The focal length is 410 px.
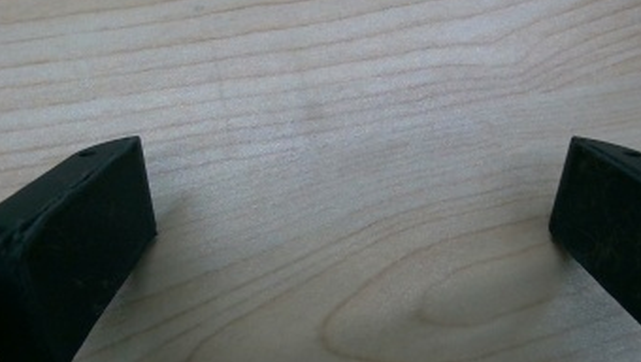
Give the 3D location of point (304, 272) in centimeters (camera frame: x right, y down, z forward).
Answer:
(-0.4, 2.2, 9.9)

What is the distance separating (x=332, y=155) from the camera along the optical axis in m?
0.108

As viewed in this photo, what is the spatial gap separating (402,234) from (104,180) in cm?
6.8

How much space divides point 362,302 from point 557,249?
0.172ft

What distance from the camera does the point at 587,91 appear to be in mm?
117

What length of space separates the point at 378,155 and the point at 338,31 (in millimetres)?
39

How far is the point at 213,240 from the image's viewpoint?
0.330 feet

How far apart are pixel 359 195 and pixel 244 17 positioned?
2.40 inches

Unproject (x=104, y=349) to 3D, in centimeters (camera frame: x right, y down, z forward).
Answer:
(-4.9, 3.8, 9.3)

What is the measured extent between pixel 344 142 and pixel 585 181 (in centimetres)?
5.6

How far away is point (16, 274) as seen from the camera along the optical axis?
0.175 feet

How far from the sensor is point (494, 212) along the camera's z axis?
0.346ft

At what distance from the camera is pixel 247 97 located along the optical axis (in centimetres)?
11.1

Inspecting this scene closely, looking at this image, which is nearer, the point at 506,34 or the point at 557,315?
the point at 557,315

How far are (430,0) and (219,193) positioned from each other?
85 mm

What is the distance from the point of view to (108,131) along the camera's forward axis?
4.21 inches

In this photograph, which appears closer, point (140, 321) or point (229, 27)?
point (140, 321)

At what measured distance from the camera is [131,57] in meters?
0.110

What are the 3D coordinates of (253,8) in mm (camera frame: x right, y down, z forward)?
(-20, -51, 118)

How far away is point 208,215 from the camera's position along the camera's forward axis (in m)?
0.102
